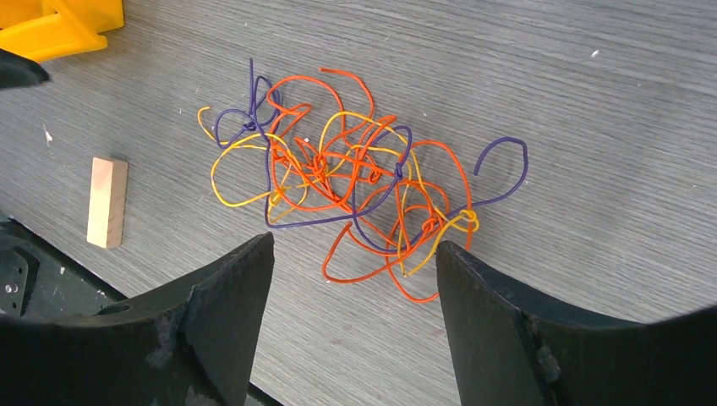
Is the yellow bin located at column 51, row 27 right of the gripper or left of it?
Left.
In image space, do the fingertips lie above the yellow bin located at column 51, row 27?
No.
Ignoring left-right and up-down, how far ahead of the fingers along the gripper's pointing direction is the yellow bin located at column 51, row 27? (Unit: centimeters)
Roughly 19 centimeters.
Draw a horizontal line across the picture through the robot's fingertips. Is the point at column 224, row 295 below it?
Yes.
